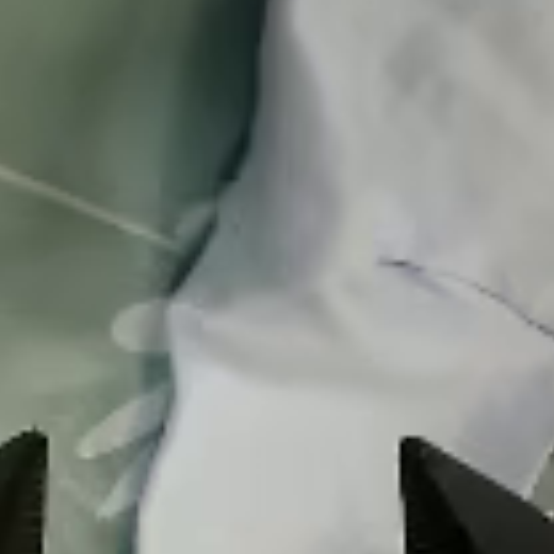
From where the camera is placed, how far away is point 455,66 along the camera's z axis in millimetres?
249

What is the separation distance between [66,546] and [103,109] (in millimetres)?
100

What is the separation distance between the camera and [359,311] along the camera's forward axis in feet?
0.88

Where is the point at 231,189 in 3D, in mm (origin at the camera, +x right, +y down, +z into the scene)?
(-8, -15, 221)

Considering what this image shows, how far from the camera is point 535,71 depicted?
27.3 cm

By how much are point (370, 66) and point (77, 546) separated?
0.11m

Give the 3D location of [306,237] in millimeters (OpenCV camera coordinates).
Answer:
(5, -7, 240)

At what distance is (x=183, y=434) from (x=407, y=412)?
0.267ft

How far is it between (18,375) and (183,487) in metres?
0.07

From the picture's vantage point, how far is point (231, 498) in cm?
28.2

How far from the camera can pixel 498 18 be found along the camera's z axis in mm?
251

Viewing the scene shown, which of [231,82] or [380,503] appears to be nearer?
[231,82]

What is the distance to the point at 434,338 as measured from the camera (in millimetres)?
301

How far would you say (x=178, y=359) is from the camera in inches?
9.33

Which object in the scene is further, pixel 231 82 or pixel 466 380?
pixel 466 380

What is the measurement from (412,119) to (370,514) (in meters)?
0.13

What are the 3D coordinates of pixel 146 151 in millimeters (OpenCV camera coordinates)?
(-21, -20, 201)

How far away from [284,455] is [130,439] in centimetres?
5.3

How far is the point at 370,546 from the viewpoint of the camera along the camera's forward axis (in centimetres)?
35.1

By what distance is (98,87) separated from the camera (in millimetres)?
186

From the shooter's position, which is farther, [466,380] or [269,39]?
[466,380]
